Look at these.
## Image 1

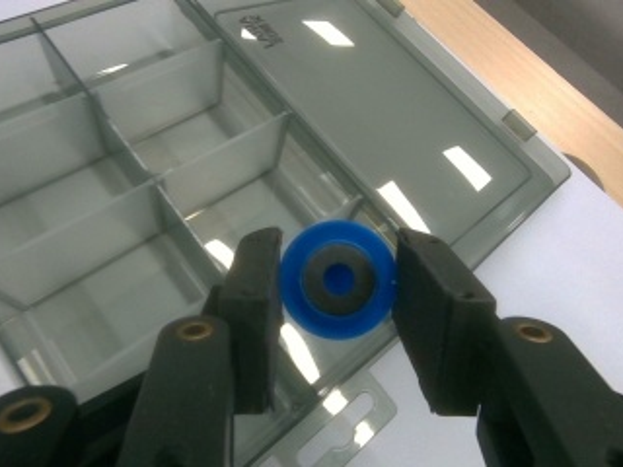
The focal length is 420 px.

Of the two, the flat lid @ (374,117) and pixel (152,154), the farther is the flat lid @ (374,117).
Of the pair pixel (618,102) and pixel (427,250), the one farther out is pixel (618,102).
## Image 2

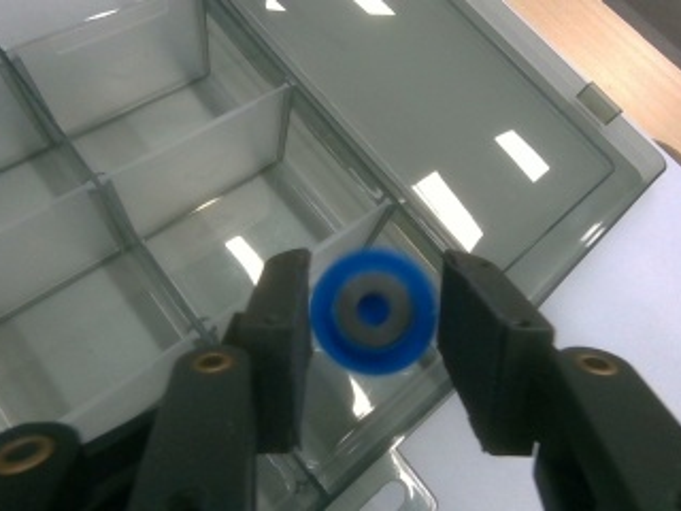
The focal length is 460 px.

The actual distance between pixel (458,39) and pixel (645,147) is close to 3.8 inches.
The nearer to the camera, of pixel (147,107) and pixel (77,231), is pixel (77,231).
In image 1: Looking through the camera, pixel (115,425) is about 2.4 inches away.
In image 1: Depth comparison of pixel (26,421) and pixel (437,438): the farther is pixel (437,438).
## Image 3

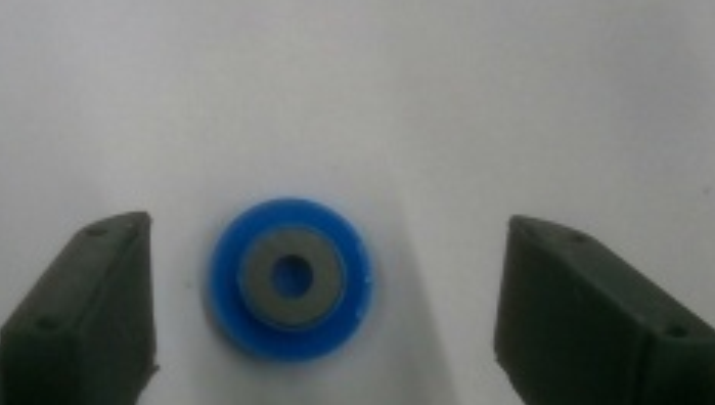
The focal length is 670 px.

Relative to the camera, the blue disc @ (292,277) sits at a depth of 4.7 inches.
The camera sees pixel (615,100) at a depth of 5.7 inches.
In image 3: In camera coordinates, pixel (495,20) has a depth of 5.6 inches.
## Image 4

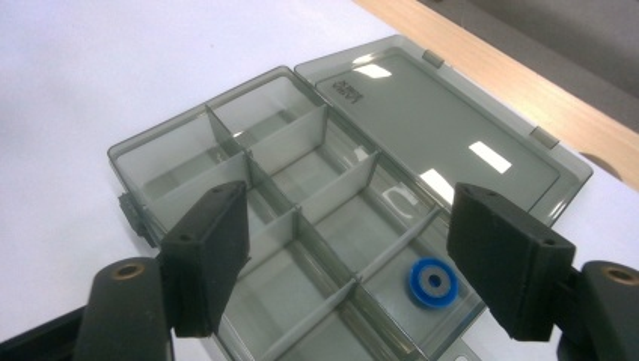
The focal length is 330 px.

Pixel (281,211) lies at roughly 7.9 inches from the camera.
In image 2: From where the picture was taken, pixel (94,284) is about 5.7 inches away.
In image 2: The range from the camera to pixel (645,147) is 8.1 inches.
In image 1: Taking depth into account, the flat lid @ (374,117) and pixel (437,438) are 6.5 inches apart.
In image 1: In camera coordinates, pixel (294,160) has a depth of 8.4 inches.
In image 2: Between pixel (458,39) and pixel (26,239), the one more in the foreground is pixel (26,239).
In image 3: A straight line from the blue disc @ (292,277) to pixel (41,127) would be 2.2 inches long.
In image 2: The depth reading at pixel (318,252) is 4.4 inches.
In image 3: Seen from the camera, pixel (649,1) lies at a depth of 5.9 inches.
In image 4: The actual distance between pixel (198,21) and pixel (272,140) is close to 7.9 inches.
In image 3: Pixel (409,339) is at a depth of 5.0 inches.
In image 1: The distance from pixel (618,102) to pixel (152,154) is 62.4 inches.
